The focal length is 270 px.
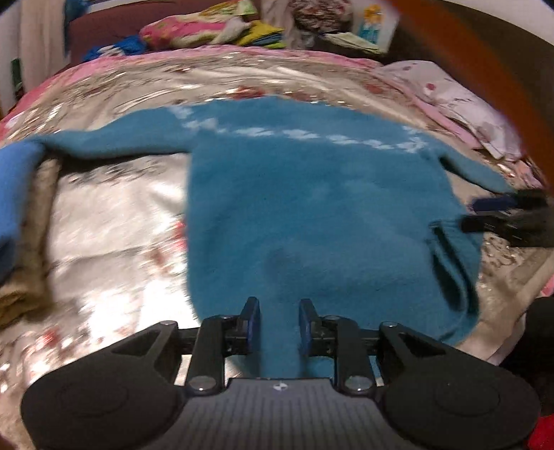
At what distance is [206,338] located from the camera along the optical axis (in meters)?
0.08

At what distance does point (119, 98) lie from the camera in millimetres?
471

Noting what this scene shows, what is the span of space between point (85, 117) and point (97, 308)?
18.17 inches

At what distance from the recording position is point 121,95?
1.597 ft

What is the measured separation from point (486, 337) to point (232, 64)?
91.5cm

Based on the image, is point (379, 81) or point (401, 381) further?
point (379, 81)

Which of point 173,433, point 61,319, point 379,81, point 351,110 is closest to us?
point 173,433

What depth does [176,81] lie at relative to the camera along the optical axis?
0.58 metres

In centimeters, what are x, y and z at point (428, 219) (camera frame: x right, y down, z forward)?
(20.3, -1.0, 31.4)

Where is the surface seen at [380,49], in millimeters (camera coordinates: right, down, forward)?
(682, -1194, 1405)

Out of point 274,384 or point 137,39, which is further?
point 137,39

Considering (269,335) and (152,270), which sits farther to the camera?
(152,270)

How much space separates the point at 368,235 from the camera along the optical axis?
264 mm

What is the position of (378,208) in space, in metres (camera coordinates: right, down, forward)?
(0.123, -0.021, 0.308)

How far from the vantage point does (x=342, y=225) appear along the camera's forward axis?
27.5 cm

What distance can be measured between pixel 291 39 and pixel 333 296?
225.4cm

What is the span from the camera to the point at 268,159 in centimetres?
33.6

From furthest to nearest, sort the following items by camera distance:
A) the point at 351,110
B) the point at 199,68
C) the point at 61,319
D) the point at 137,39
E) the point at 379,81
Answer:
the point at 137,39 > the point at 379,81 > the point at 199,68 > the point at 351,110 > the point at 61,319

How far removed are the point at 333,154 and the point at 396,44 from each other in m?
1.55

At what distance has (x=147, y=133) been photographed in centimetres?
33.8

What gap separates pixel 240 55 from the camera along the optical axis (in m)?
0.82

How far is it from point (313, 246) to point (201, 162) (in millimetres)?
165

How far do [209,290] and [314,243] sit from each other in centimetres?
10.7
